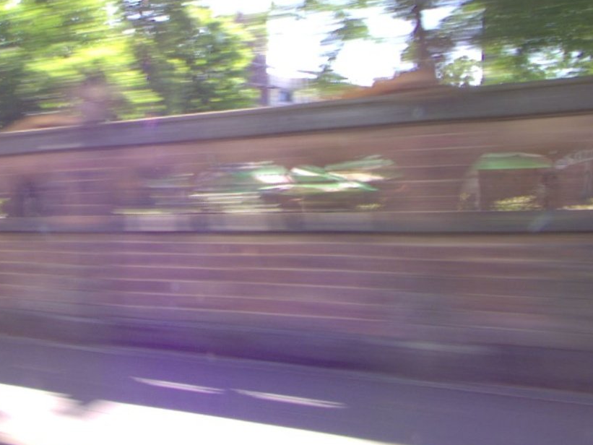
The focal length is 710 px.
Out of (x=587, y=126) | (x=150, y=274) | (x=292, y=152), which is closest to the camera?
(x=587, y=126)

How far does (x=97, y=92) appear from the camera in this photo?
720 cm

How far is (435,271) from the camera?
234 inches

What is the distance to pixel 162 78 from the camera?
28540 millimetres

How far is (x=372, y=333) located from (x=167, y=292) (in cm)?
199

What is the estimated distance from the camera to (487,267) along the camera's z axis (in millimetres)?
5912

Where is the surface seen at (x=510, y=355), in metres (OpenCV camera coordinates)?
(1.56, 0.96, 5.79)

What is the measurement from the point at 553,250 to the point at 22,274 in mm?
5256

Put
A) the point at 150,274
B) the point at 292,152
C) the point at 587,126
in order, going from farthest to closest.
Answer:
the point at 150,274
the point at 292,152
the point at 587,126

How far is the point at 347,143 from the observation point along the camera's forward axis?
6.30 m

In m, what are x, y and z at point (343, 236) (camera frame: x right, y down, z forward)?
(0.38, 0.11, 6.27)

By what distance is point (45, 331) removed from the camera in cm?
740

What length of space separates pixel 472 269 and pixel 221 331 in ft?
7.40

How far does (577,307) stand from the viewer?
5687 mm

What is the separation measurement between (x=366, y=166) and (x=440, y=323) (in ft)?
4.53

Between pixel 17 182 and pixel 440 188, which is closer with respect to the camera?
pixel 440 188

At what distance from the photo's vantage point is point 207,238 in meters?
6.73

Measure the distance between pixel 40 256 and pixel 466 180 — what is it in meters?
4.41

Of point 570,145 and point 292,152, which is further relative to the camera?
point 292,152

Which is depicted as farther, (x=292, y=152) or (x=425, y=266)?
(x=292, y=152)

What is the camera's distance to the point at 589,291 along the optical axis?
5.67m

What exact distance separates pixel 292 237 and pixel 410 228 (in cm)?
104

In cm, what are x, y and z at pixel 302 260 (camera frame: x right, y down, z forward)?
(3, 32, 642)
